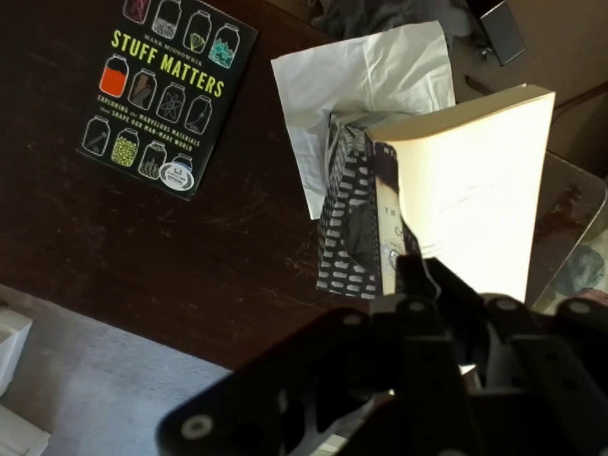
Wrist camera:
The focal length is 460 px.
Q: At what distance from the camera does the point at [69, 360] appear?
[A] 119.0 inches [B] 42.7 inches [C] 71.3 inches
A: C
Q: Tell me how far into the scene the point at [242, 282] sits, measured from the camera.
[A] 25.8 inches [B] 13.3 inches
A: A
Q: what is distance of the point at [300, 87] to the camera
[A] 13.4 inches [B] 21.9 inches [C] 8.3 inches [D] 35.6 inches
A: B
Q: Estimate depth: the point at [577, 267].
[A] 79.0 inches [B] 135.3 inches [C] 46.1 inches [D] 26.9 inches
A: C
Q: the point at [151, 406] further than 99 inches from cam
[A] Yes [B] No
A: B
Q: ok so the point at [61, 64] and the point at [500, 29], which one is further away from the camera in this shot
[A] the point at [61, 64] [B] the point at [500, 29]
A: B
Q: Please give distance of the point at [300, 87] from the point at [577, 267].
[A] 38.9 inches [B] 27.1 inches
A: A
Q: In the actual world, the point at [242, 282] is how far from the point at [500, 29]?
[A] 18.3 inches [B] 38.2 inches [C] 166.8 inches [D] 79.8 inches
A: B
